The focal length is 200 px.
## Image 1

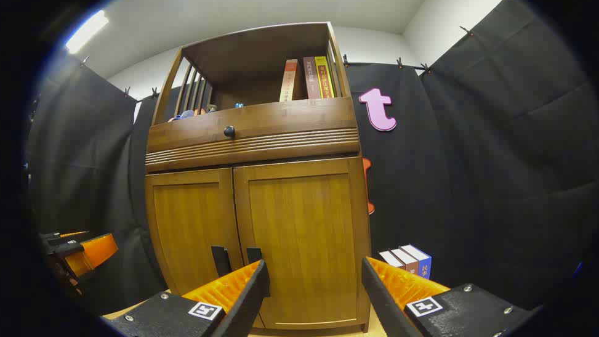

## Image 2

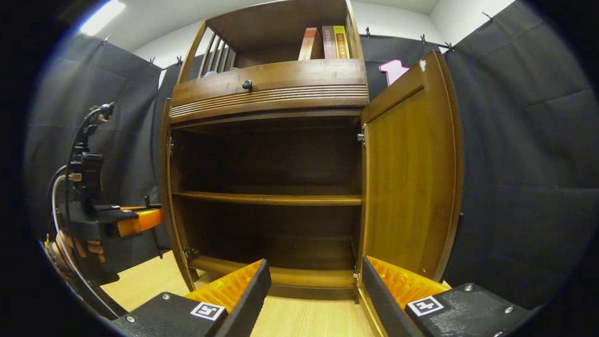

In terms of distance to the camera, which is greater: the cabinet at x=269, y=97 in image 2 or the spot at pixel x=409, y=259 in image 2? the cabinet at x=269, y=97 in image 2
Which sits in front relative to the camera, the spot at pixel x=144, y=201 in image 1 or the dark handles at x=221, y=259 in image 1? the dark handles at x=221, y=259 in image 1
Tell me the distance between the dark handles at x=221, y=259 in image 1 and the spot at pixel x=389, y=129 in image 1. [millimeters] ~1057 mm
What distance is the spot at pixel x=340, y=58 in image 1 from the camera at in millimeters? ~512 mm
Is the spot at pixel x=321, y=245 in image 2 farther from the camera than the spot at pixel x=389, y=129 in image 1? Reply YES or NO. NO
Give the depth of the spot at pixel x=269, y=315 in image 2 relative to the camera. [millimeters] ~433 mm
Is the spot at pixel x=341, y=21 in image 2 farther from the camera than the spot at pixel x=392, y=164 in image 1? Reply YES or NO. NO
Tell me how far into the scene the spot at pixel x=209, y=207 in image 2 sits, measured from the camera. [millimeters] ~793 mm
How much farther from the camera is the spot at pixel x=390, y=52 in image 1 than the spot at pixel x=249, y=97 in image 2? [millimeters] 748 mm
